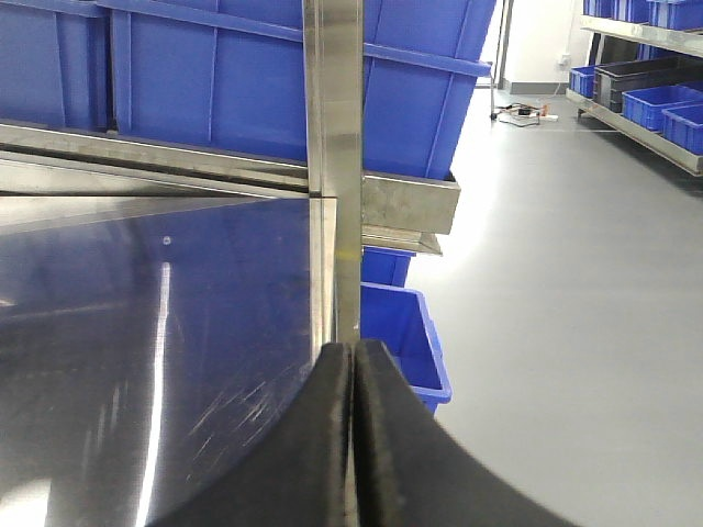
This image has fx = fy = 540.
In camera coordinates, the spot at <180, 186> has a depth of 657 mm.
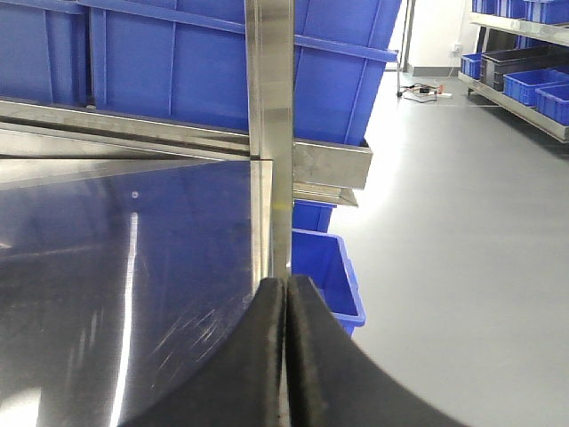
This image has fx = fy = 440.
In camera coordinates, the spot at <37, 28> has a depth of 653 mm.
